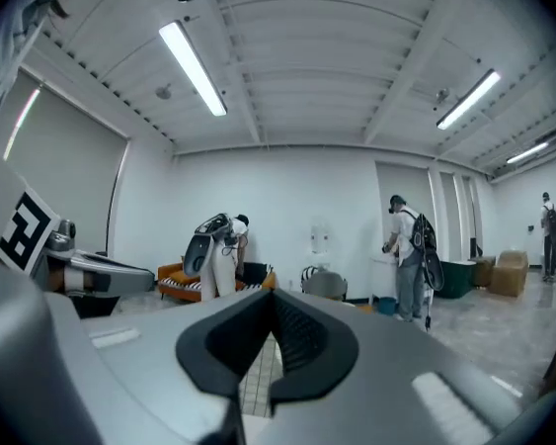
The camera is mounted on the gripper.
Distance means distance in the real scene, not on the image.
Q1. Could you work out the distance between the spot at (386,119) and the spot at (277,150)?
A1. 177.9 centimeters

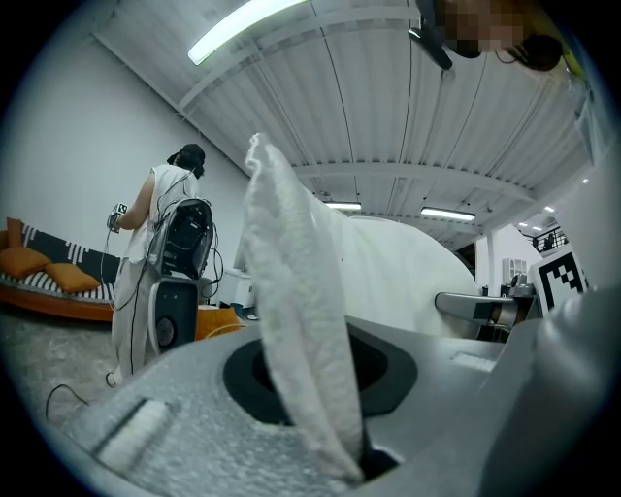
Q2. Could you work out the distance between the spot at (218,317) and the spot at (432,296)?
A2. 169.1 centimeters

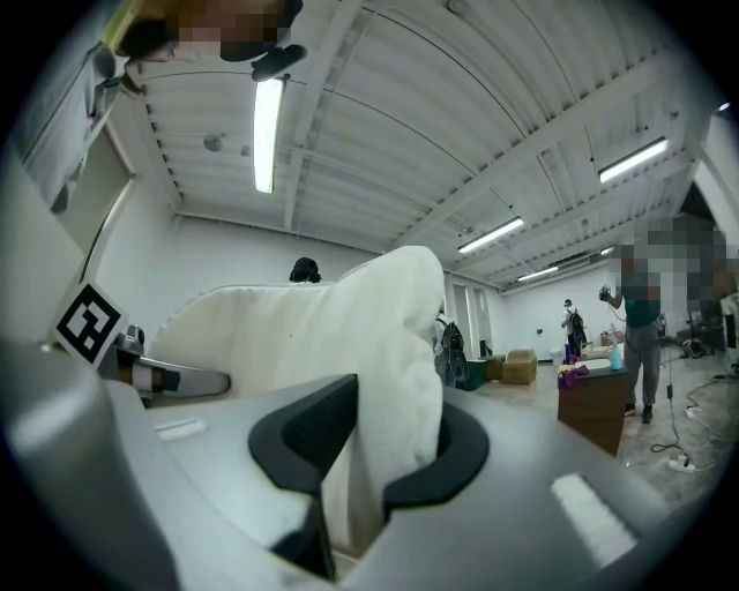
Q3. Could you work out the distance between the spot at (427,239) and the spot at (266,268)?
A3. 271.6 centimeters

